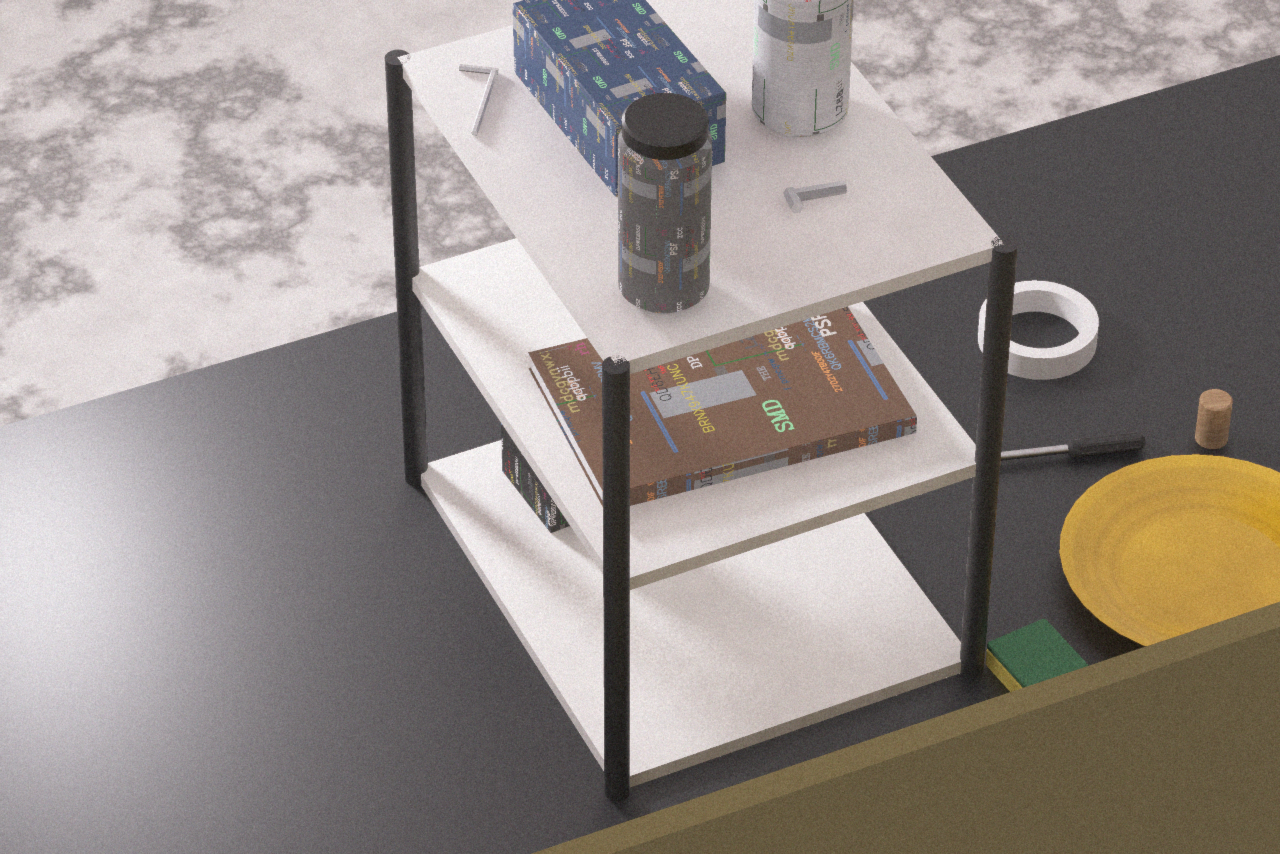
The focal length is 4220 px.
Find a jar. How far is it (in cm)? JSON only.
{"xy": [664, 203], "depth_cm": 287.2}
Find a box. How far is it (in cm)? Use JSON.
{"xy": [606, 71], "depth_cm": 304.6}
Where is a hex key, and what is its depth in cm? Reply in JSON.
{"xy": [812, 193], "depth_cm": 303.5}
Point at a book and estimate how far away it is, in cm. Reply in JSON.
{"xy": [731, 405], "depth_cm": 316.3}
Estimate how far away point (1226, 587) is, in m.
3.356
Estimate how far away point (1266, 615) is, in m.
2.713
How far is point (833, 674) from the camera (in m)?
3.271
